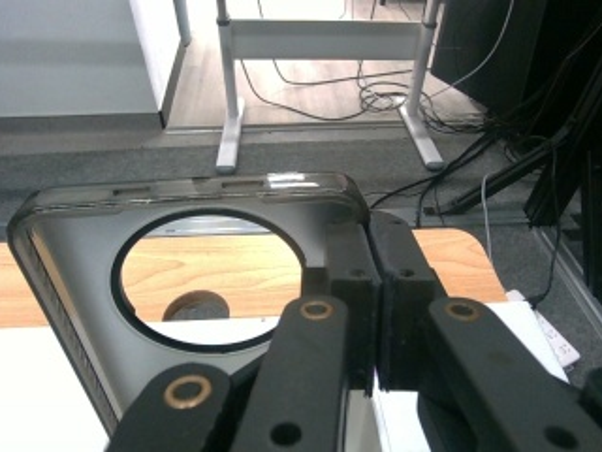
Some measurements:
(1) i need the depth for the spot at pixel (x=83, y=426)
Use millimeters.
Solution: Roughly 244 millimeters from the viewpoint.
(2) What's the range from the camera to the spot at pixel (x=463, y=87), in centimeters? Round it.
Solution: About 168 centimeters.
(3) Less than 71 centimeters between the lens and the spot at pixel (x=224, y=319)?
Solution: yep
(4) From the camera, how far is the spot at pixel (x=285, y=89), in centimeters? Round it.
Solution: That's 194 centimeters.
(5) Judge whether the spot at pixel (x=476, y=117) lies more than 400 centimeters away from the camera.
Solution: nope
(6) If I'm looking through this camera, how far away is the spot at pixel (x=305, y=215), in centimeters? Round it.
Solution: 11 centimeters, roughly.
